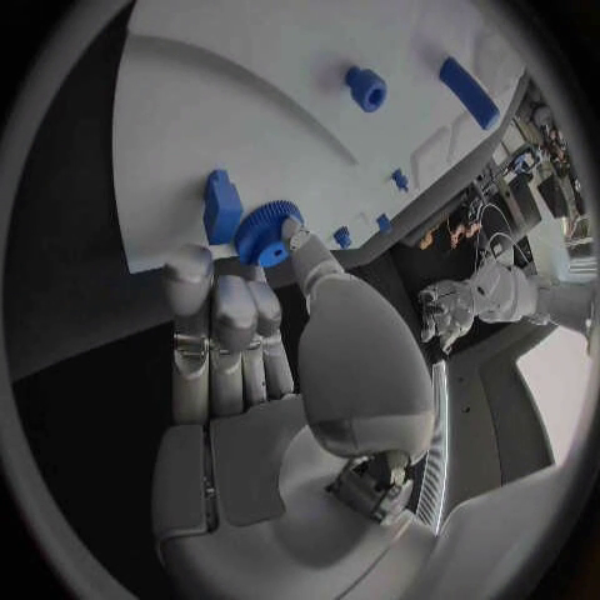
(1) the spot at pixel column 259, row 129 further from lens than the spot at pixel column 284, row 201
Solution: no
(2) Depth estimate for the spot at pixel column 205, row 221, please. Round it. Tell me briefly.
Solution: The spot at pixel column 205, row 221 has a depth from the camera of 8 centimetres.
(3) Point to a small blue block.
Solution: column 224, row 205
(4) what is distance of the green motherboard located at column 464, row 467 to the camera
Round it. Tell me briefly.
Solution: The camera can't see the green motherboard from here.
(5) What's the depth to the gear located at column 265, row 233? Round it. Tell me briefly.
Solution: In camera coordinates, the gear located at column 265, row 233 has a depth of 13 centimetres.
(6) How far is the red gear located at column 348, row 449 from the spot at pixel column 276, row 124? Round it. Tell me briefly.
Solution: This image doesn't seem to have a red gear in it.
